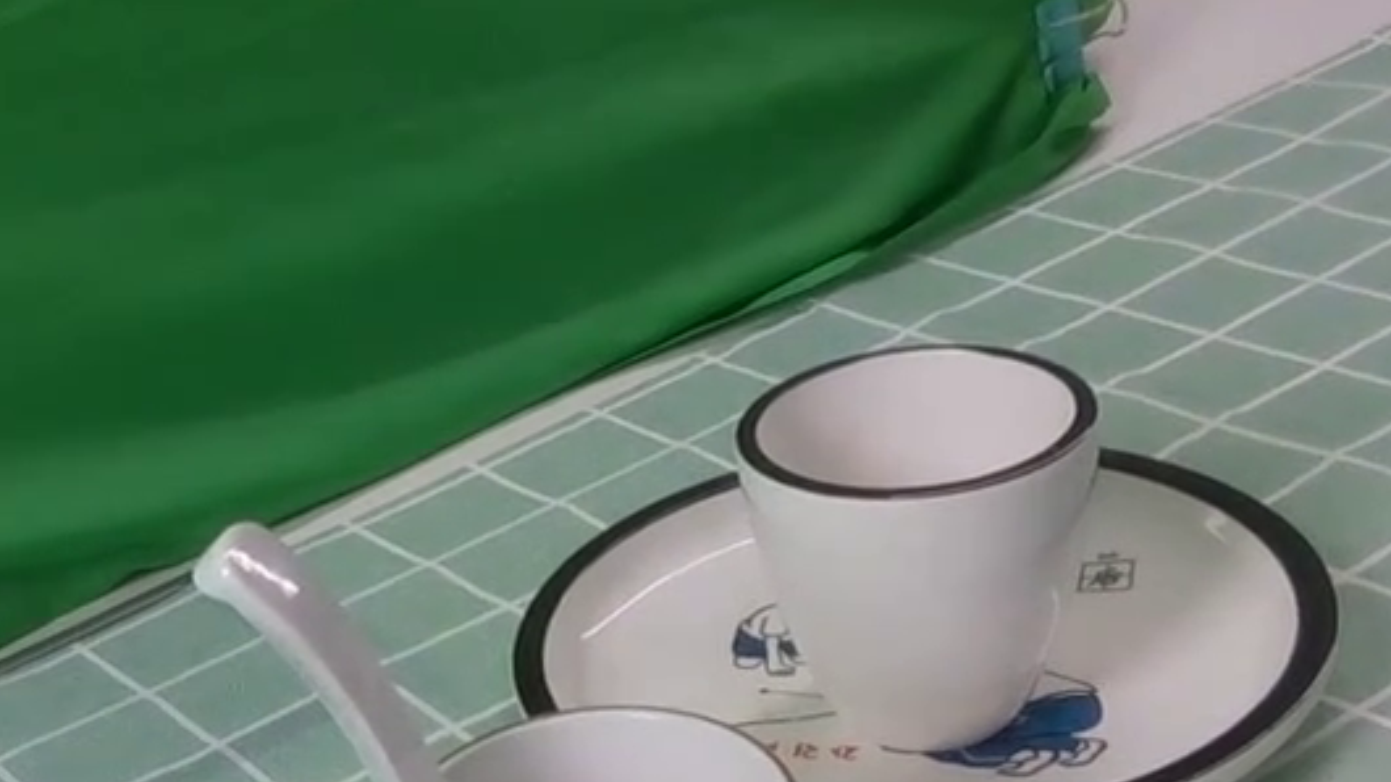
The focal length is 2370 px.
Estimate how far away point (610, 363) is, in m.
0.78
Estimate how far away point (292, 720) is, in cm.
62.6
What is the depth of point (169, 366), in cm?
70.0
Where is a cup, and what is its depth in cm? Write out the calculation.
Location: (917, 452)
Edge pixels: (917, 347), (917, 749)
Apparent size = 749 - 347 = 402 px
Physical size ≈ 9.4 cm
Distance = focal length × physical size / apparent size = 2370 × 9.4 / 402 = 55.4 cm
